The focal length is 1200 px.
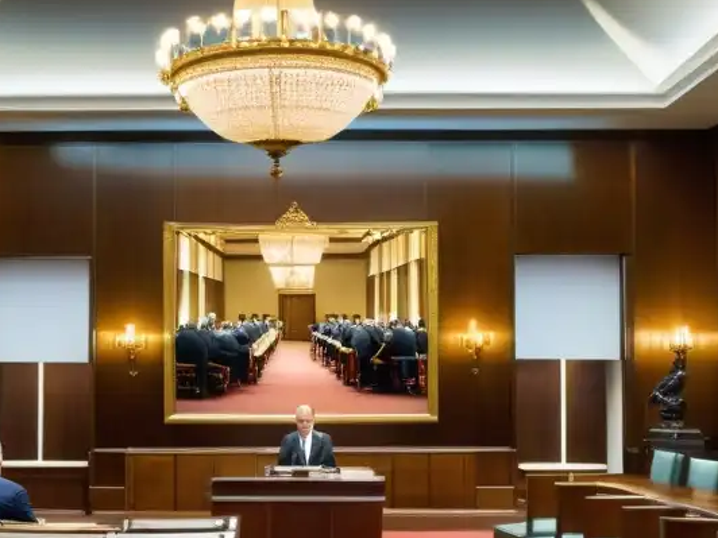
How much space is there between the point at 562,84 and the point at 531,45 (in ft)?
2.72

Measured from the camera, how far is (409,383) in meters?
12.8

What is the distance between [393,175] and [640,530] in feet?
23.2

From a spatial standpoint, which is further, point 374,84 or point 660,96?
point 660,96

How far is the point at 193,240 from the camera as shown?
1280 cm

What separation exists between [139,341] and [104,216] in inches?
54.6

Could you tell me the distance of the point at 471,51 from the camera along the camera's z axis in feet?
37.9

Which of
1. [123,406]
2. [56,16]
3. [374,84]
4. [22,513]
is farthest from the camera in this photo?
[123,406]

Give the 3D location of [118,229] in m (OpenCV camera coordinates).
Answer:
(-2.55, -0.41, 12.71)

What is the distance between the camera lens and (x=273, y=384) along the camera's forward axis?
501 inches

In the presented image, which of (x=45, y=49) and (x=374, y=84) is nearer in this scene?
(x=374, y=84)

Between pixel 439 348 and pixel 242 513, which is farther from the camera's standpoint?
pixel 439 348

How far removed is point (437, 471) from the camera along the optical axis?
493 inches

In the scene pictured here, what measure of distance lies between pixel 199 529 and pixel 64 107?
23.2ft

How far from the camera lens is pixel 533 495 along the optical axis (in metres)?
8.19

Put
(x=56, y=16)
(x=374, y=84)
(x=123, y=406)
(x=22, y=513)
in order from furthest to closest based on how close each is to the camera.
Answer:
(x=123, y=406) > (x=56, y=16) > (x=374, y=84) > (x=22, y=513)

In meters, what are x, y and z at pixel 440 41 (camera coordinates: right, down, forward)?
(0.74, -2.09, 11.32)

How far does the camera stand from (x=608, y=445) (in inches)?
522

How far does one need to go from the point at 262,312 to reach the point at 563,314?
127 inches

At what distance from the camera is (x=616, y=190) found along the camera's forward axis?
1305 cm

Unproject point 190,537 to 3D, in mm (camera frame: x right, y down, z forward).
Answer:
(-711, 1136, 5007)

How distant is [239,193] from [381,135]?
5.37ft

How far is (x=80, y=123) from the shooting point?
12288mm
